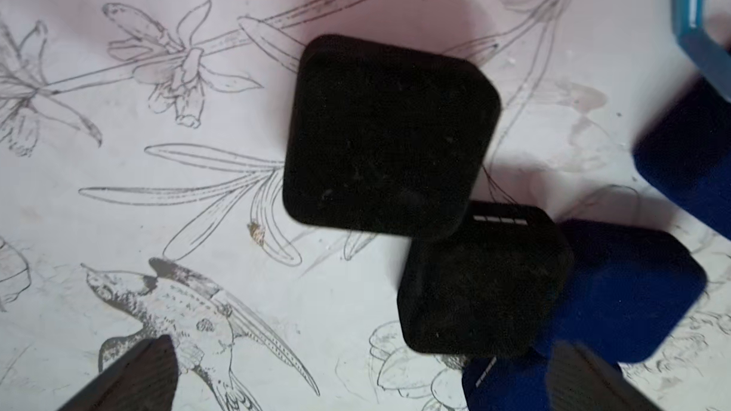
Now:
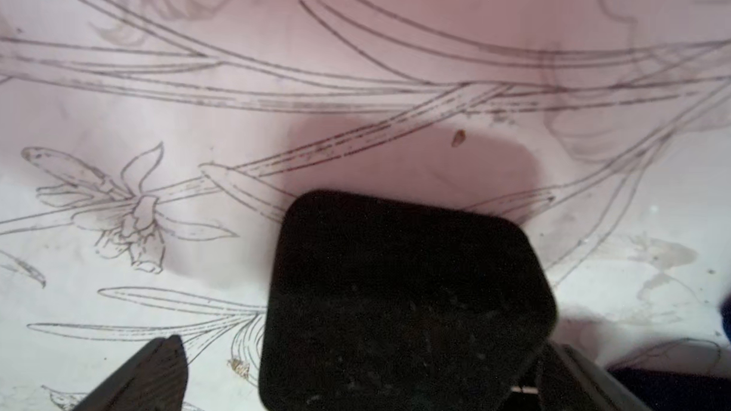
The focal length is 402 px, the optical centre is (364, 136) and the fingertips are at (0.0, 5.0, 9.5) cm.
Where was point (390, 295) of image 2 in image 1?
[383, 77]
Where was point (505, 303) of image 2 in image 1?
[463, 86]
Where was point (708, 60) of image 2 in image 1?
out of view
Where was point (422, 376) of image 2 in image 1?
[409, 164]
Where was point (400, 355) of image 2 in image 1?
[392, 141]
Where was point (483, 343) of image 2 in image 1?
[450, 125]
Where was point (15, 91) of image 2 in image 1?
out of view
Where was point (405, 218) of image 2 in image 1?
[393, 49]
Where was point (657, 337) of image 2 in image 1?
[589, 184]
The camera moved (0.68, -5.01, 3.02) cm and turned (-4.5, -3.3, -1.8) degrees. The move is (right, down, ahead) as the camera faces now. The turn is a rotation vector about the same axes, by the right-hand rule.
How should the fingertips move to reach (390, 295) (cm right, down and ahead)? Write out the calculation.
Match in image 1: (383, 77)
Lens distortion: small
Without the rotation = (383, 77) rotated by (4.5, 3.3, 1.8) degrees = (409, 45)
Parallax in y = 45 - 295 = -250 px
Pixels from centre = 45 - 136 = -91 px
Depth = (focal length × move down - pixels from centre × move ahead) / parallax = (402 × (-5.01) - (-91) × 3.02) / (-250) = (-2014.02 - (-274.82)) / (-250) = -1739.2 / (-250) = 7.0 cm
Right of the camera ≈ 0.5 cm
Down from the camera ≈ 2.6 cm
Offset = (right, down, depth) - fingertips = (0.5, 2.6, 7.0) - (0.0, 5.0, 9.5) = (0.5, -2.4, -2.5) cm
Is that point where the fingertips would close? no
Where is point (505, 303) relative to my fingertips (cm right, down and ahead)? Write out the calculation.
Match in image 1: (463, 86)
Lens distortion: small
Without the rotation = (463, 86) rotated by (4.5, 3.3, 1.8) degrees = (491, 56)
Parallax in y = 56 - 303 = -247 px
Pixels from centre = 56 - 136 = -80 px
Depth = (focal length × move down - pixels from centre × move ahead) / parallax = (402 × (-5.01) - (-80) × 3.02) / (-247) = (-2014.02 - (-241.6)) / (-247) = -1772.42 / (-247) = 7.2 cm
Right of the camera ≈ 2.5 cm
Down from the camera ≈ 2.8 cm
Offset = (right, down, depth) - fingertips = (2.5, 2.8, 7.2) - (0.0, 5.0, 9.5) = (2.5, -2.2, -2.3) cm
Is that point where the fingertips would close? no
